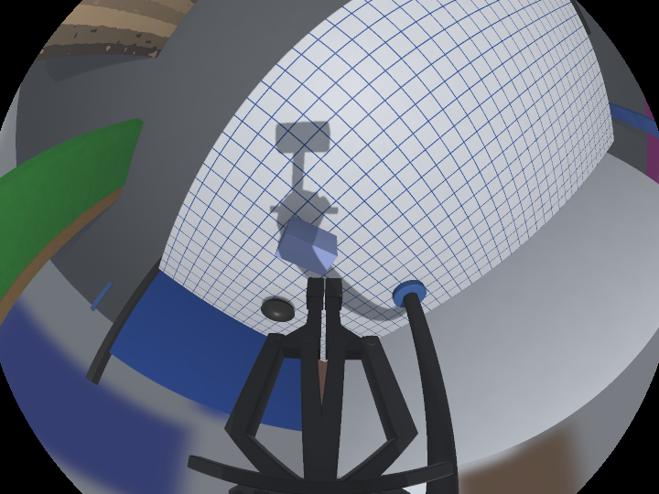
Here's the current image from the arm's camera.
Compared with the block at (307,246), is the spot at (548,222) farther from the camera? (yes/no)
yes
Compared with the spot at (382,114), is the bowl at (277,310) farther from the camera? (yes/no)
yes
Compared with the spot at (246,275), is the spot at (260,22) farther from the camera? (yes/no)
yes
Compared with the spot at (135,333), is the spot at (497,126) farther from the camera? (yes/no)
no
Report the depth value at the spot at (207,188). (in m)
~0.375 metres
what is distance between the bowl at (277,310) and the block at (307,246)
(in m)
~0.294 metres
